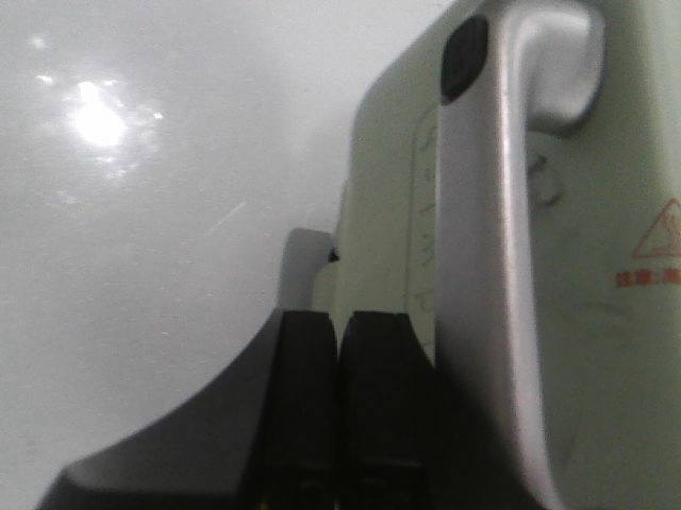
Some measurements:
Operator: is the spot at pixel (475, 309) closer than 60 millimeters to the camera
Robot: no
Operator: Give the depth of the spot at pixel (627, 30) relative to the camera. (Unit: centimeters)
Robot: That's 12.0 centimeters.
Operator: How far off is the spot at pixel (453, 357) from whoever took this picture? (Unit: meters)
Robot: About 0.106 meters.
